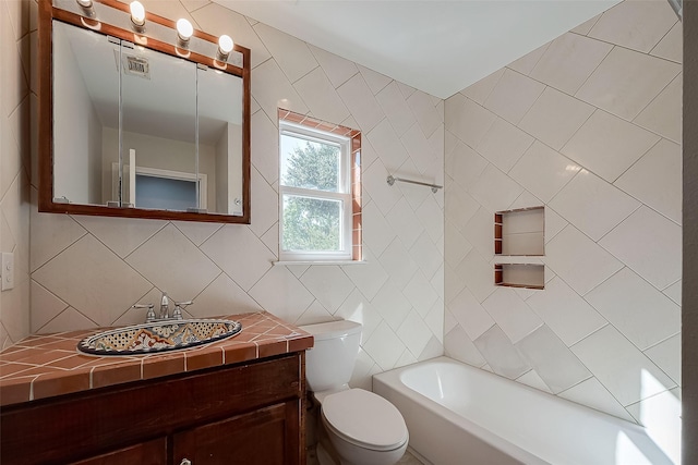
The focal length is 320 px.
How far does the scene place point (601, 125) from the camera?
1.67 meters

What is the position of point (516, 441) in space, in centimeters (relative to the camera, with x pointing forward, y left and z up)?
(185, -97, -121)

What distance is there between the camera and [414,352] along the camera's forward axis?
7.67ft

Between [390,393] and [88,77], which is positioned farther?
[390,393]

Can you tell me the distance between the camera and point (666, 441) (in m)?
1.42

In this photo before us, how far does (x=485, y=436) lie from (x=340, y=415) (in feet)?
2.16

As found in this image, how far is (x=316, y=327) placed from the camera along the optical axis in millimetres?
1775

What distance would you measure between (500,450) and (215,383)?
1197 mm

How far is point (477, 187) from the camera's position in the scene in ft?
7.55

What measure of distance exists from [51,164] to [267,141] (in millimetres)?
912

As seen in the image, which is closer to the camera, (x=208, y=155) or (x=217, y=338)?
(x=217, y=338)

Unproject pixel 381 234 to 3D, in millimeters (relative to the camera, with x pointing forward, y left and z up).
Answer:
(2193, -221, -15)

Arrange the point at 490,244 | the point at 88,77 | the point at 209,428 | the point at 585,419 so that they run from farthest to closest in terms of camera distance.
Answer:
1. the point at 490,244
2. the point at 585,419
3. the point at 88,77
4. the point at 209,428

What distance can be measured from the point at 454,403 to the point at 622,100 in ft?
6.73

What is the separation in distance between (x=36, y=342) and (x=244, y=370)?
752 mm

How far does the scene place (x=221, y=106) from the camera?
1582 mm

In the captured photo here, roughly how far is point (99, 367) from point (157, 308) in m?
0.61

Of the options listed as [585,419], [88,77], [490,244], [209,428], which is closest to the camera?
[209,428]

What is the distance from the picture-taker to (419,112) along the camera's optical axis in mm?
2434

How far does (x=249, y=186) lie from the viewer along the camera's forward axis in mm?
1628

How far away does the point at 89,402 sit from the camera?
856 mm

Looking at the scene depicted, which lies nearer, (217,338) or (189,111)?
(217,338)

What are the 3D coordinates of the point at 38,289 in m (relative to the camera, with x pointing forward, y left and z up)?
(1.24, 1.21, -0.22)
